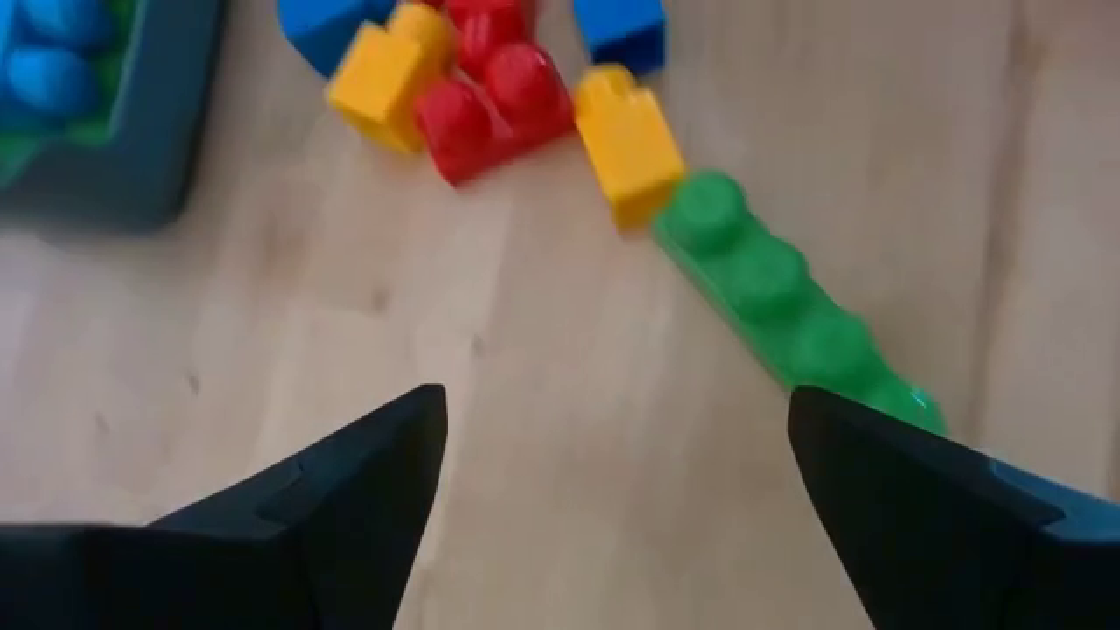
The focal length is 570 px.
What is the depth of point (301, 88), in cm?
27.7
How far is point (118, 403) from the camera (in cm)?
26.6
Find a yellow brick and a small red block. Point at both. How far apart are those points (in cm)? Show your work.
Yellow brick: at (620, 119), depth ~ 21.4 cm
Small red block: at (483, 125), depth ~ 22.9 cm
Gap across the image ~ 5.4 cm
Depth gap = 22.9 - 21.4 = 1.5 cm
Straight-line distance = sqrt(gap across the image**2 + depth gap**2) = sqrt(5.4**2 + 1.5**2) = 5.6 cm
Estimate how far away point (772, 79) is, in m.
0.24
